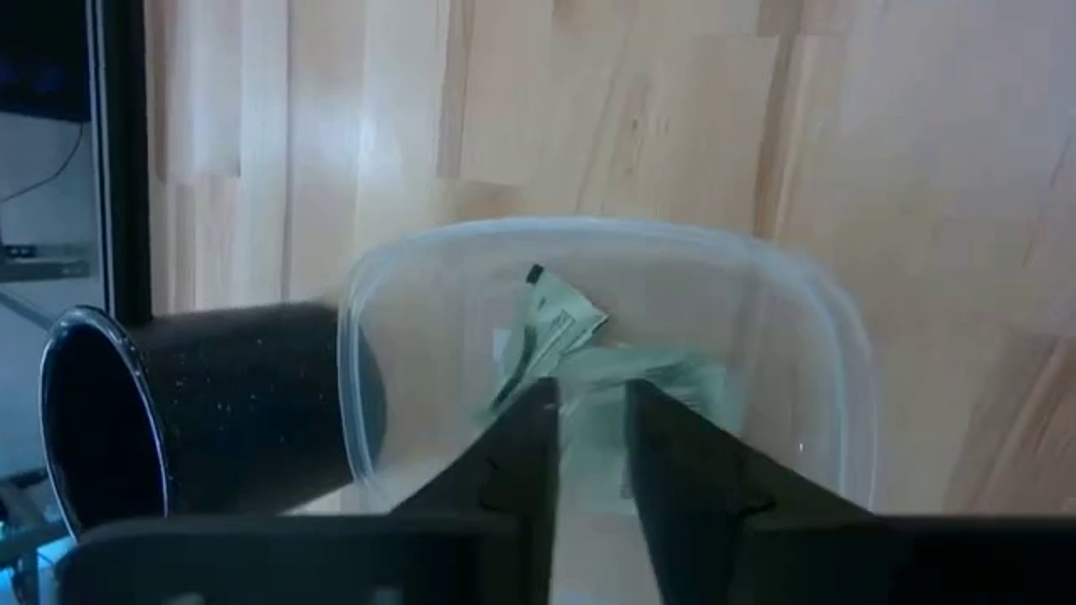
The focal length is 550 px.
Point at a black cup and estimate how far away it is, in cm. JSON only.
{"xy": [192, 402], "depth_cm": 16.9}
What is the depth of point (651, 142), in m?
0.162
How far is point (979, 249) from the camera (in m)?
0.124
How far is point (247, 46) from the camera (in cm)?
25.8
